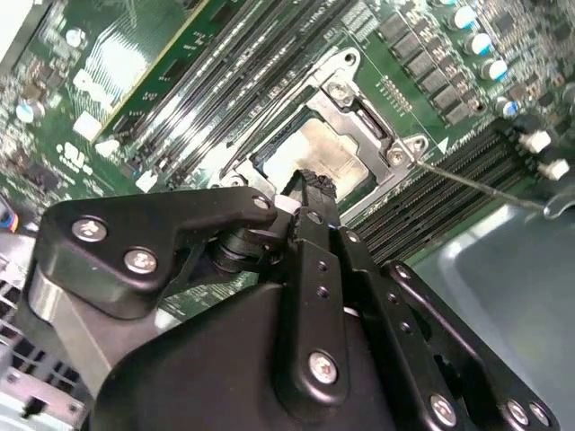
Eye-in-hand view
Operator: how far away is the surface at <513, 391> from the camera in this shot
1) 8.5 cm
2) 5.2 cm
Robot: 1
Operator: Which is closest to the camera between the surface at <190, 355> and the surface at <338, 89>?
1) the surface at <338, 89>
2) the surface at <190, 355>
Robot: 2
Operator: Between the surface at <405, 84> and the surface at <396, 24>, what's the distance?
1) 2.8 cm
2) 1.6 cm
Robot: 1
Operator: Which has the lower depth value, the surface at <316, 291> or the surface at <396, 24>?
1) the surface at <316, 291>
2) the surface at <396, 24>
Robot: 1
Operator: Can you measure the surface at <513, 391> to the surface at <399, 58>?
1) 13.7 cm
2) 29.4 cm
3) 6.4 cm
4) 62.9 cm
Robot: 1
Operator: I'd like the distance from the camera to the surface at <405, 84>.
1) 16.8 cm
2) 31.4 cm
Robot: 1
Operator: What's the spatial distance between the surface at <338, 89> and the surface at <190, 355>?
1) 14.0 cm
2) 9.1 cm
Robot: 1
